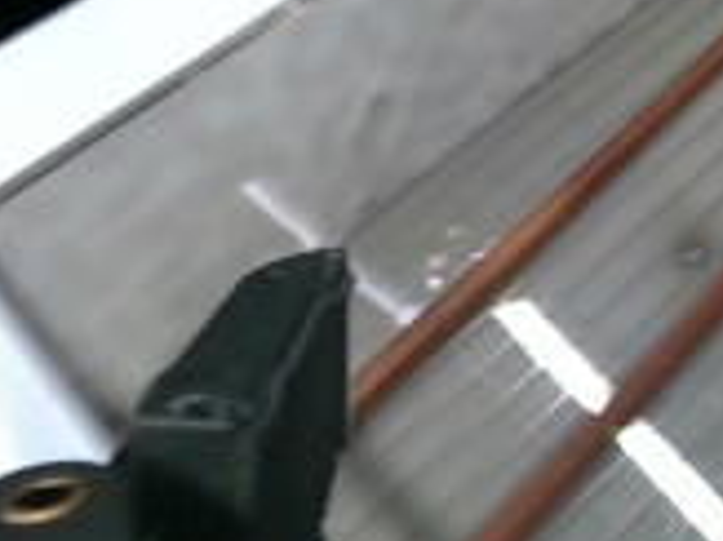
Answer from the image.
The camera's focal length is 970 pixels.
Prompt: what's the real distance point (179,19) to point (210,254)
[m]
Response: 0.129 m

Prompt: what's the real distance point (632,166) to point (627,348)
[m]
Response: 0.057 m

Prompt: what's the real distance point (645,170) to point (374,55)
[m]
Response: 0.080 m

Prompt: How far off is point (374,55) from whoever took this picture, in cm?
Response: That's 23.9 cm.

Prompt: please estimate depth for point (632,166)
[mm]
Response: It's 258 mm away.

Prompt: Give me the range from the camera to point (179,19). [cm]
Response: The depth is 34.0 cm.

